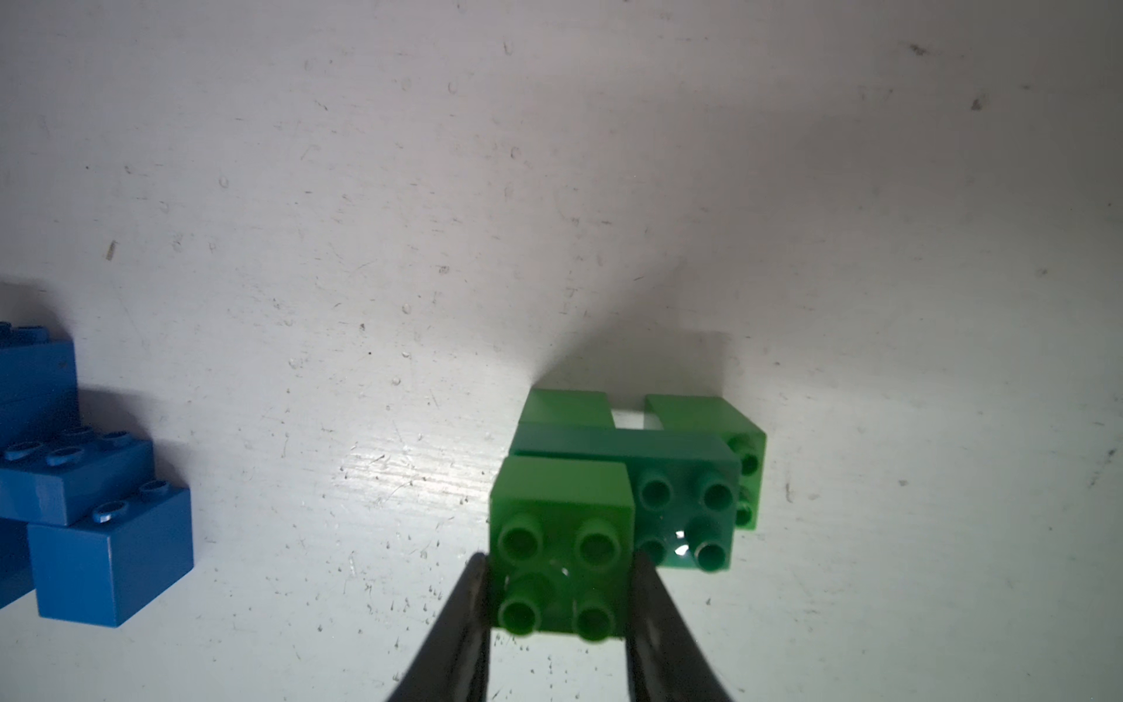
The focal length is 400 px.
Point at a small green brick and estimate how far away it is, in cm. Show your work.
Pixel: (575, 408)
Edges: (524, 405), (611, 410)
Size in pixels = √((611 - 524)² + (410 - 405)²) = 87 px
True size ≈ 3.2 cm
Depth = focal length × true size / size in pixels = 400 × 3.2 / 87 = 14.7 cm
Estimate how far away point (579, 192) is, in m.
0.15
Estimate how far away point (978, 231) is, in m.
0.15
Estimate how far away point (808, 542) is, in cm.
17.2
